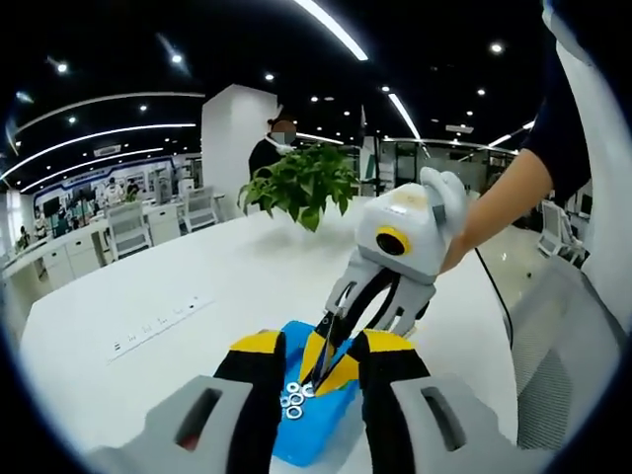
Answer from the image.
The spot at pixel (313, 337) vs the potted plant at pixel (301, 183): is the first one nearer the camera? Yes.
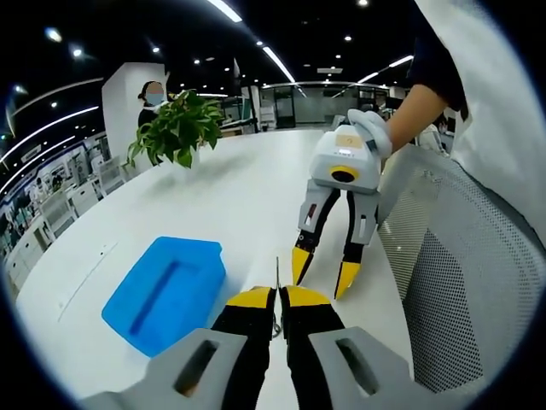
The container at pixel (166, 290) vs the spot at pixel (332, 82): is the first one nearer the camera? Yes.
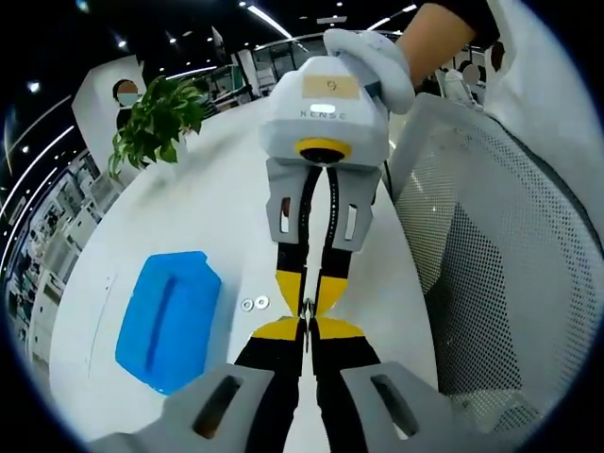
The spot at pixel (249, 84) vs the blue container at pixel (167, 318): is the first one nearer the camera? No.
